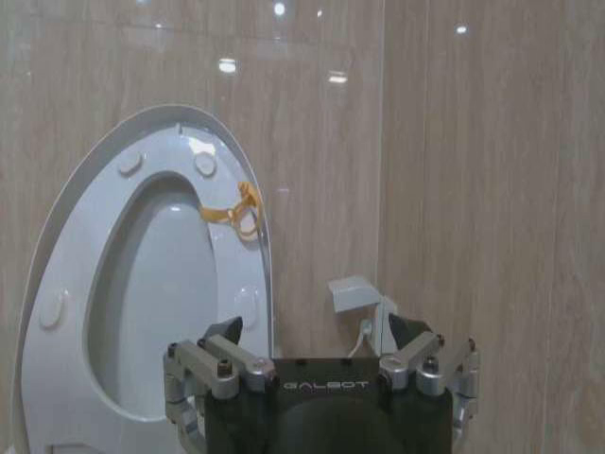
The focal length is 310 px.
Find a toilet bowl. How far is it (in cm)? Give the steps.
Location: (139, 274)
Opposite edges: (29, 279), (270, 279)
Size in the image = 270 - 29 = 241 px
True size: about 38.4 cm
Depth = focal length * true size / size in the image = 310 * 38.4 / 241 = 49.4 cm
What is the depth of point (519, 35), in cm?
36.3
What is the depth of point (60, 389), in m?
0.451
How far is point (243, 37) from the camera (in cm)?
82.6
